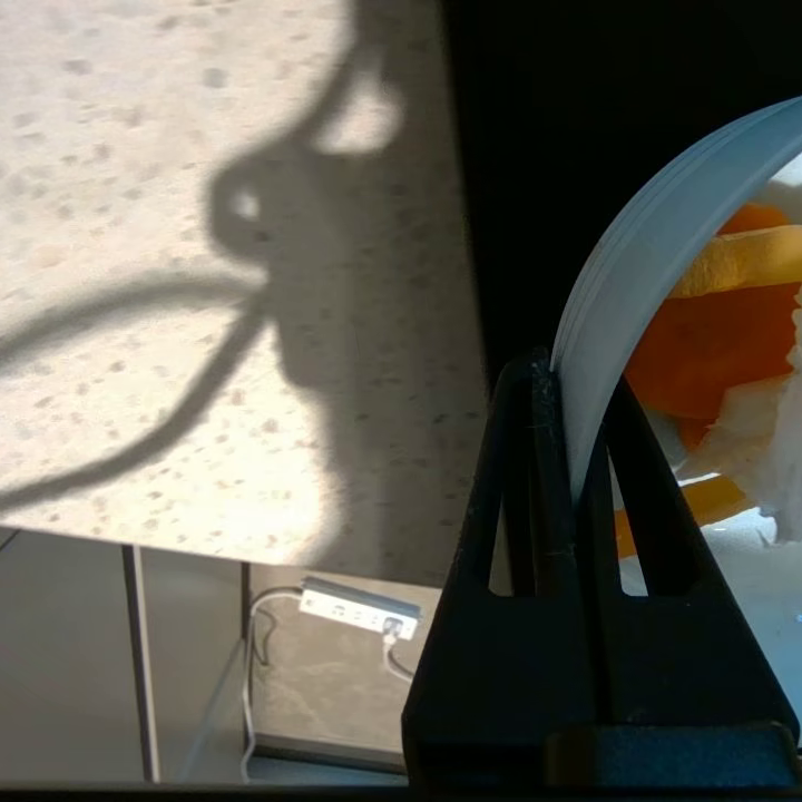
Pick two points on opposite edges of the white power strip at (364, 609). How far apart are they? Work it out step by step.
Actual size ~ 20.9 cm
Edge pixels: (302, 593), (416, 624)
Apparent size = sqrt((416 - 302)**2 + (624 - 593)**2) = 118 px
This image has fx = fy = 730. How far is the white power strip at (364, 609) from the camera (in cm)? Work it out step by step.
Depth = focal length * actual size / apparent size = 730 * 20.9 / 118 = 129.3 cm
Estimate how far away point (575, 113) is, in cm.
14.9
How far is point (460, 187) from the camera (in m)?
0.157
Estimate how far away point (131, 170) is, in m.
0.163
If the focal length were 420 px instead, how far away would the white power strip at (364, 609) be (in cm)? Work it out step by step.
Depth = focal length * actual size / apparent size = 420 * 20.9 / 118 = 74.4 cm
